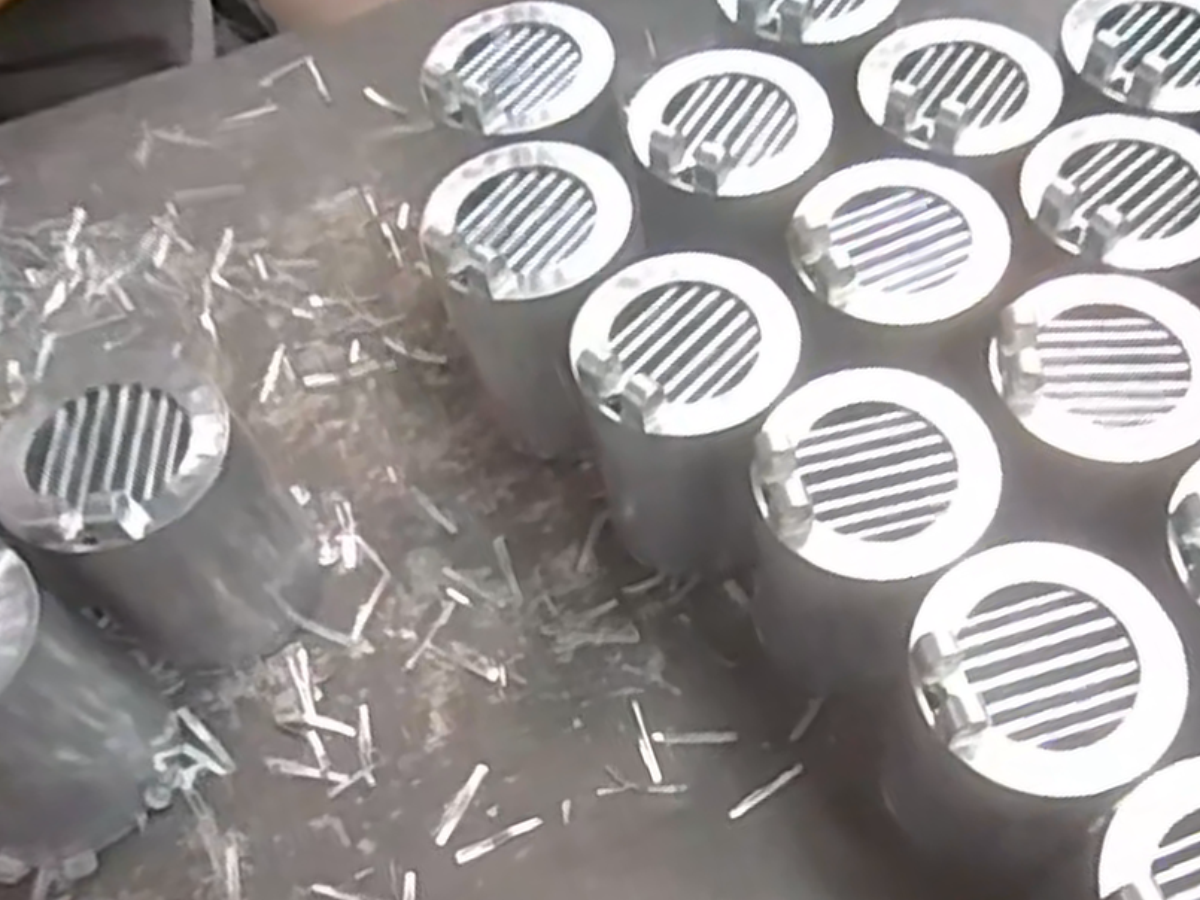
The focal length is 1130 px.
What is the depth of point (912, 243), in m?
0.450
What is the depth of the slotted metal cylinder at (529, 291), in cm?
51.4
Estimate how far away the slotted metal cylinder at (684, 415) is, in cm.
48.1
